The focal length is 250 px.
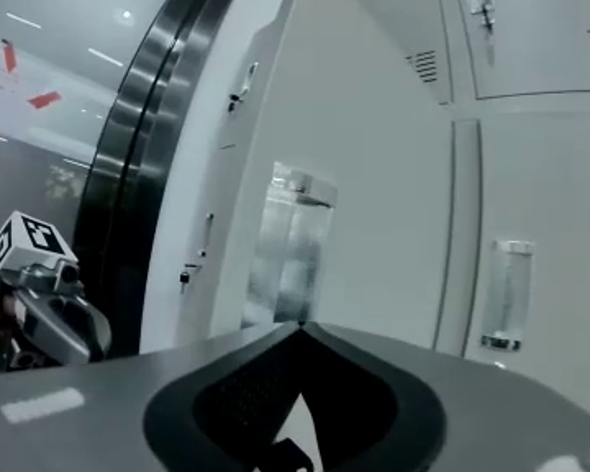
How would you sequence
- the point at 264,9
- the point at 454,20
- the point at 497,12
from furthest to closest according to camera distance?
the point at 264,9 > the point at 454,20 > the point at 497,12

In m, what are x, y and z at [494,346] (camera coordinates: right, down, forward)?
(0.197, 0.118, 0.200)

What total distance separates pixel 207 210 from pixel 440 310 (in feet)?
1.85

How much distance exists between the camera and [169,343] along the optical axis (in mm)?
640

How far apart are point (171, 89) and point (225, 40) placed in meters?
0.28

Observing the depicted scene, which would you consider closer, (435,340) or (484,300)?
(484,300)

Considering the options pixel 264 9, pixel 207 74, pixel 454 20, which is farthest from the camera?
pixel 264 9

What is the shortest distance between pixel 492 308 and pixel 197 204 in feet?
2.23

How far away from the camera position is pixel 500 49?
8.27 inches

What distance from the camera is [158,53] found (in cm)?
66.2

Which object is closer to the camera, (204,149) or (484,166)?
(484,166)

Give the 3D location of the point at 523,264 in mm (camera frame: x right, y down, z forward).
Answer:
(226, 36, 193)

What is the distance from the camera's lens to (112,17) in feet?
1.73

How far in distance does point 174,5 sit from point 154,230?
843 millimetres

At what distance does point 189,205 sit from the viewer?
0.65 meters

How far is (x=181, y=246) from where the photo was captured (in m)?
0.65

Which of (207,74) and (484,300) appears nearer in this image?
(484,300)

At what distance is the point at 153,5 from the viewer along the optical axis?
60.5cm

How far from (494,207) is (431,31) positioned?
11.81 inches

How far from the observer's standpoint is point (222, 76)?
2.155ft

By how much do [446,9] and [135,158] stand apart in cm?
76.4

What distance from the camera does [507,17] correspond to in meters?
0.20

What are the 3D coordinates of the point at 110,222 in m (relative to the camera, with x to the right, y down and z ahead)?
(-0.549, -0.028, 0.651)
